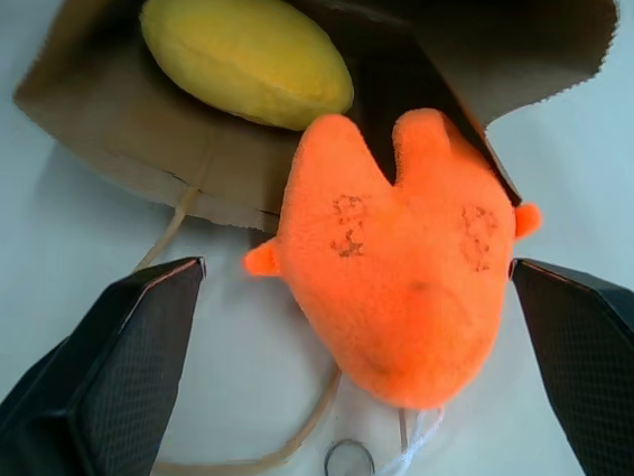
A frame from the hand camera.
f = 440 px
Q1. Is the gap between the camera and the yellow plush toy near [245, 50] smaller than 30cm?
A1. Yes

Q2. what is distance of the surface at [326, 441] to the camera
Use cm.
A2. 15.6cm

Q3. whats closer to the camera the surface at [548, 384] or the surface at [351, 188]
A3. The surface at [548, 384]

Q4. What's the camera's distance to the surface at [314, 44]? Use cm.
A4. 19.7cm

